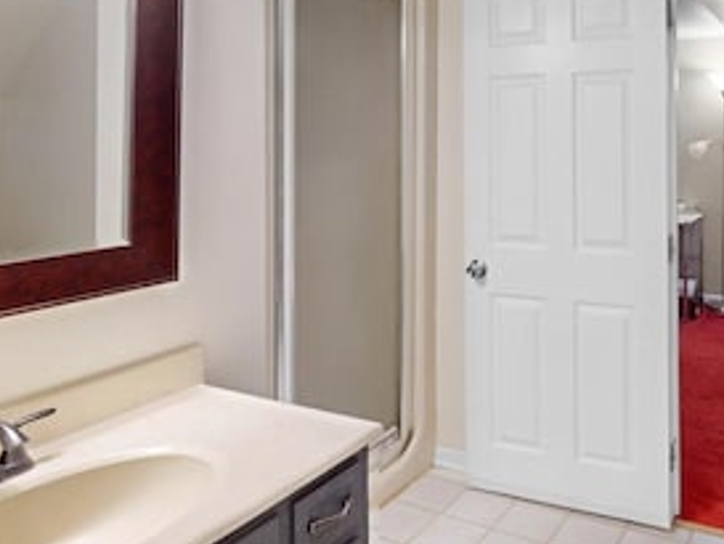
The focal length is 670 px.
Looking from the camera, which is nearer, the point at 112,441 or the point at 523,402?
the point at 112,441

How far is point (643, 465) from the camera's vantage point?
2237 millimetres

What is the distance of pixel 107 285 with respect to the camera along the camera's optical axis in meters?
1.58

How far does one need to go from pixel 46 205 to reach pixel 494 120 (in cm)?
152

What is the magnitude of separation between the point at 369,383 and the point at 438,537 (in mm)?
607

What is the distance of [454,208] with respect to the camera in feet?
8.84

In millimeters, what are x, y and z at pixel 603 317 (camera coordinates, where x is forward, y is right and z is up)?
(2280, 858, -163)

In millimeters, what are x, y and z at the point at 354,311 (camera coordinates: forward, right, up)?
(2572, -3, -141)

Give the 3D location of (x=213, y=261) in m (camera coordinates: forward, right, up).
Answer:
(1.83, -0.34, 0.03)

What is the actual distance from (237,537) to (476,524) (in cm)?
150

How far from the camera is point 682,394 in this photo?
11.4ft

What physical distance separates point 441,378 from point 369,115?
43.2 inches

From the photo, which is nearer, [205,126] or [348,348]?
[205,126]

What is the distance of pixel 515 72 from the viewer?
238 cm

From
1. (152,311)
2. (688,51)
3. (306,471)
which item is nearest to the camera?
(306,471)

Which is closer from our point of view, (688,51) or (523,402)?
(523,402)

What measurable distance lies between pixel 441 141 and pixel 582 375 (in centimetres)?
107

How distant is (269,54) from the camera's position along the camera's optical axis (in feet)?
6.84

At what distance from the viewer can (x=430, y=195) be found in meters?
2.72

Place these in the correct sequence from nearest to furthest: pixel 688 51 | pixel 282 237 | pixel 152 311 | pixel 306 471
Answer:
pixel 306 471, pixel 152 311, pixel 282 237, pixel 688 51

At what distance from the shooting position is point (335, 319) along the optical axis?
2.49 meters

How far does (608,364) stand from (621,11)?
48.6 inches

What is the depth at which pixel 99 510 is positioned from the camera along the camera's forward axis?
1.38 m
